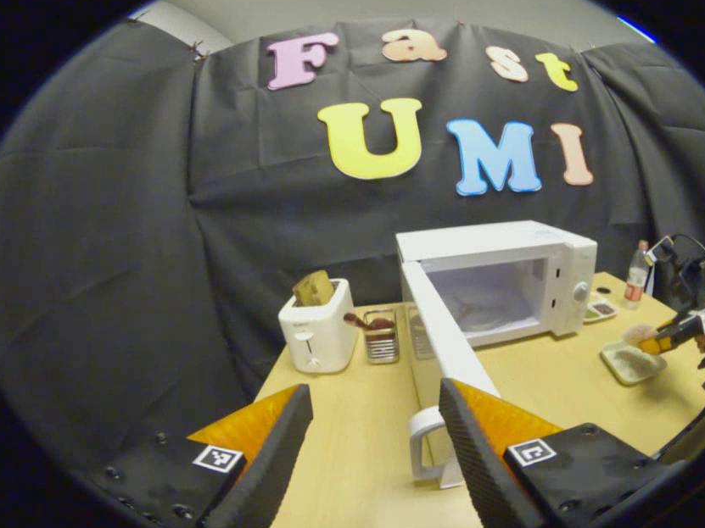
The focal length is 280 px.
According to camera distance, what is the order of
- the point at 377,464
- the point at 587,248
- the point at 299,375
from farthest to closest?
1. the point at 299,375
2. the point at 587,248
3. the point at 377,464

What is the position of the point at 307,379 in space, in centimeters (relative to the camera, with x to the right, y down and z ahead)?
(-10.7, 30.0, 56.7)

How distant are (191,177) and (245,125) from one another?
27.6 centimetres

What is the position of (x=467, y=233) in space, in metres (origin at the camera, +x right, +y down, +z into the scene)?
(0.289, -0.090, 0.640)

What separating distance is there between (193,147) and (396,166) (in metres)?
0.719

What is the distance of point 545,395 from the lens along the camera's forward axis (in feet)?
1.182

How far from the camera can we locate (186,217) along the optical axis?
773 millimetres

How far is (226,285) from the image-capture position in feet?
3.003

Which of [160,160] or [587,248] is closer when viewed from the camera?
[587,248]

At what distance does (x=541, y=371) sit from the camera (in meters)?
0.426

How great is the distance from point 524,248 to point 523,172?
55.6cm

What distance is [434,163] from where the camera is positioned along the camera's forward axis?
2.654ft

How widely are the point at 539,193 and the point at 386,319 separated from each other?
79.0 cm

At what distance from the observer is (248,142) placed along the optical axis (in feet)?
2.557

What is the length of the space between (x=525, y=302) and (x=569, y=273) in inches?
7.05

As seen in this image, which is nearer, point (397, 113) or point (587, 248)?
point (587, 248)

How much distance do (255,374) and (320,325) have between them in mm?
735

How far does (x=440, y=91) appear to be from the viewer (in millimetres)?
742

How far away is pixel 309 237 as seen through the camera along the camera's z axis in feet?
2.813

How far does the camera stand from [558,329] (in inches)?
19.71

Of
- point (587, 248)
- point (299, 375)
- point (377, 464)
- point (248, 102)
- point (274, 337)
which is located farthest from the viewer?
point (274, 337)

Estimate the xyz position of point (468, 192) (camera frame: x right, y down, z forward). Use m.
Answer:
(0.394, -0.281, 0.838)
